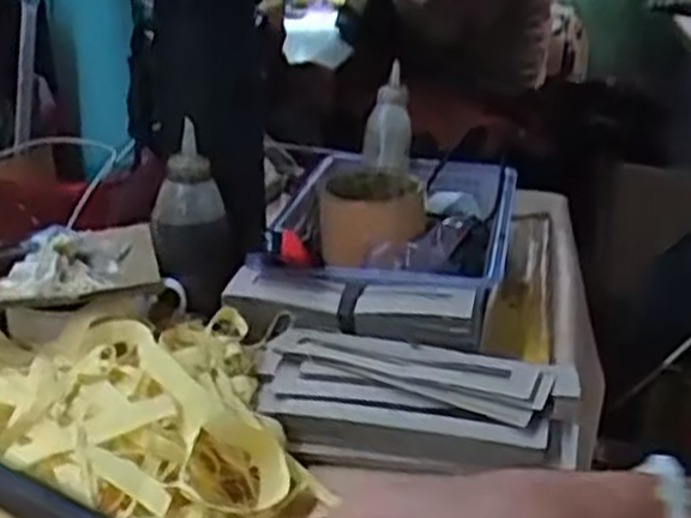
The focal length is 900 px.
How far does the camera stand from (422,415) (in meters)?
0.491

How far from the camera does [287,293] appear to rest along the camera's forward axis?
579mm

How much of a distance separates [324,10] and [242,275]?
1657mm

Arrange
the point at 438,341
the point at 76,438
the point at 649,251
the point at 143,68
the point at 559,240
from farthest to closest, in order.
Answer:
the point at 649,251, the point at 559,240, the point at 143,68, the point at 438,341, the point at 76,438

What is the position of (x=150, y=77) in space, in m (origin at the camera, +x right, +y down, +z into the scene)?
(-0.134, -0.125, 0.625)

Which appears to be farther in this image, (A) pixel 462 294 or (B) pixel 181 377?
(A) pixel 462 294

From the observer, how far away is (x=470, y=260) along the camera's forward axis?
0.687 metres

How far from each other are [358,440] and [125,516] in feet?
0.419

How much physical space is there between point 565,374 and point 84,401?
0.875ft

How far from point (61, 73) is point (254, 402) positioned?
0.462m

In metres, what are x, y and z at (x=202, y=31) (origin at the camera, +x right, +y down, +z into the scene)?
(-0.096, -0.153, 0.608)

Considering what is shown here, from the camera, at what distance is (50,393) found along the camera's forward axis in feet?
1.533

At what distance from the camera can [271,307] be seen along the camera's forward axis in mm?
575

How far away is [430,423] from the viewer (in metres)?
0.486

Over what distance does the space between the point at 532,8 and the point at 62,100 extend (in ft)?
4.361

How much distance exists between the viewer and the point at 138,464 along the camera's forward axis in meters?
0.446

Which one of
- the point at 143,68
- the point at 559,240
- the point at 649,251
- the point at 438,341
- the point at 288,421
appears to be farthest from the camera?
the point at 649,251

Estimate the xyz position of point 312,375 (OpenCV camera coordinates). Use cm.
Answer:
(-1.9, 6.7, 51.5)

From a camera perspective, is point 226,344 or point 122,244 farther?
point 122,244

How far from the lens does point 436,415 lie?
488mm

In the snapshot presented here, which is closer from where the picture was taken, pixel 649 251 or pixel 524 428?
pixel 524 428

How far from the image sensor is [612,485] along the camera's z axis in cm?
29.0

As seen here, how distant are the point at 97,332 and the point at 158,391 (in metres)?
0.055
